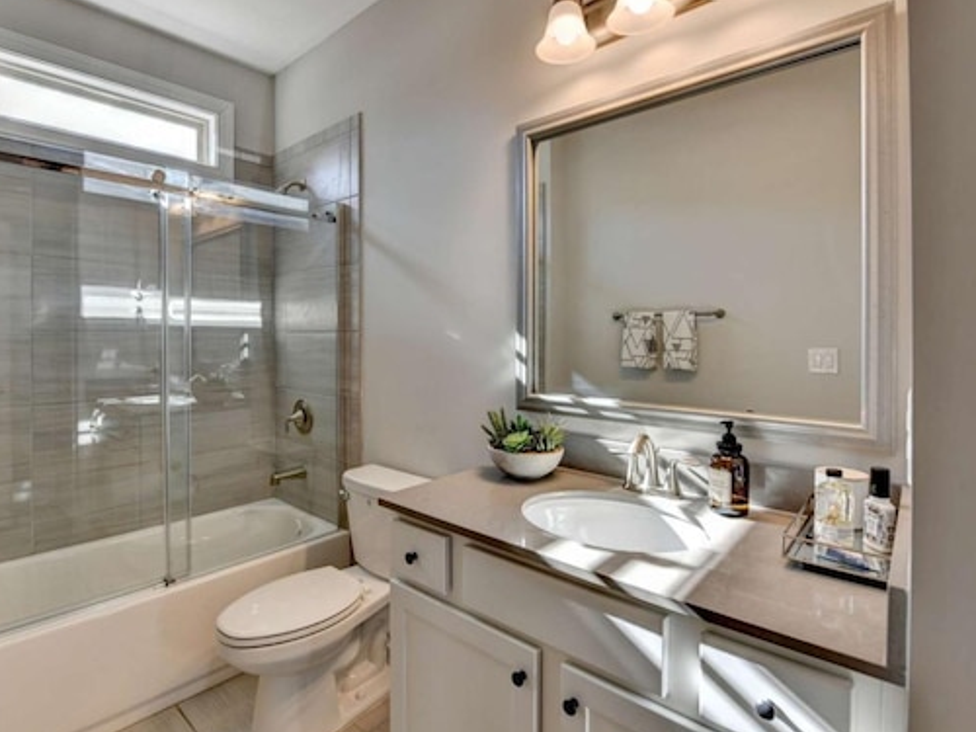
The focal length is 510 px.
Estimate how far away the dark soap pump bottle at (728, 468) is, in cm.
114.3
